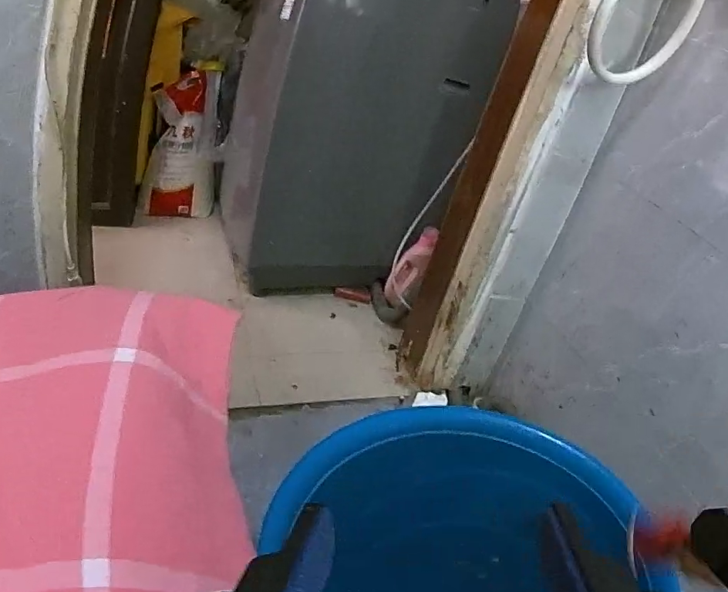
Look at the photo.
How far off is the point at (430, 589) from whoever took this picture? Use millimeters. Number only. 423
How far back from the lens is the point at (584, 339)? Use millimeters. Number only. 751
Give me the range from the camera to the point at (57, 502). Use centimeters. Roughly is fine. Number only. 13
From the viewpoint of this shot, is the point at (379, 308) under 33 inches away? no
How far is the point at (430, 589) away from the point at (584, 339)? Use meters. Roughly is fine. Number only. 0.51
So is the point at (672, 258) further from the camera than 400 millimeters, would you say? yes
